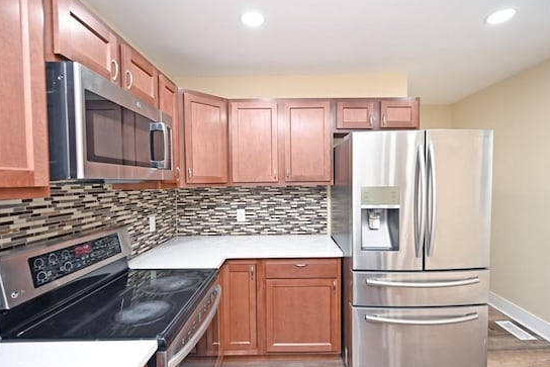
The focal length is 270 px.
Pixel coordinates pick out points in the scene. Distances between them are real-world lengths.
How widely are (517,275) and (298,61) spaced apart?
298cm

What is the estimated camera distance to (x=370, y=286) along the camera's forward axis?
1745 millimetres

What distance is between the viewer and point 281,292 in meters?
2.04

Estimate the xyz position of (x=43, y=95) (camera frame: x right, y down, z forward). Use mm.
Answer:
(-710, -270, 863)

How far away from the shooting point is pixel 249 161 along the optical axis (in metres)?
2.42

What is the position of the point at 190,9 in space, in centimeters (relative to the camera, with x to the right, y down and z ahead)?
(-50, -103, 165)

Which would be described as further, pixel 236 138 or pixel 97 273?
pixel 236 138

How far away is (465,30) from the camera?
5.96 feet

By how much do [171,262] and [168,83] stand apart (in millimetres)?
1196

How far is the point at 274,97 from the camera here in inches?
102

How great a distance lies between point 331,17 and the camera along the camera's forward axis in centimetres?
168

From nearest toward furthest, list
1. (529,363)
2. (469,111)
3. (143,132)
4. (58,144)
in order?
(58,144) < (143,132) < (529,363) < (469,111)

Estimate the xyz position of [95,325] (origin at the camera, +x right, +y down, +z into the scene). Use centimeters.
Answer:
(-68, 54, 104)

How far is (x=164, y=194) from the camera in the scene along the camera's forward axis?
8.18 feet

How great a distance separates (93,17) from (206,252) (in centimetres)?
157

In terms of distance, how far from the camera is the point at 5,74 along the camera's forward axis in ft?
2.49

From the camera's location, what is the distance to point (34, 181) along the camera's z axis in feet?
2.71

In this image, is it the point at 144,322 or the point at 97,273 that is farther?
the point at 97,273

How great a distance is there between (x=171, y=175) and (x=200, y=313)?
0.82 m

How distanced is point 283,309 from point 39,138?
5.93ft

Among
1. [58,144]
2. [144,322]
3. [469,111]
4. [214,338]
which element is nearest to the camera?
[58,144]

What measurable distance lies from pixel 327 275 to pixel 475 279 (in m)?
0.98

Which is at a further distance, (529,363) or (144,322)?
(529,363)
